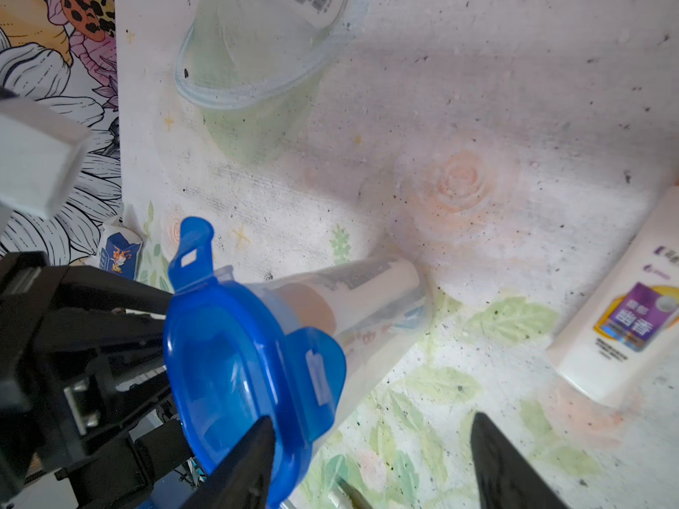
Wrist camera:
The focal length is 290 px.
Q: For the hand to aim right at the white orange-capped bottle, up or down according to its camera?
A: up
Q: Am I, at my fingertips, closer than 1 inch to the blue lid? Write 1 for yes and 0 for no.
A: 0
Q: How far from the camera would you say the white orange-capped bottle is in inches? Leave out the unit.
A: 5.2
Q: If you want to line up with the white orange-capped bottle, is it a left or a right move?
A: right
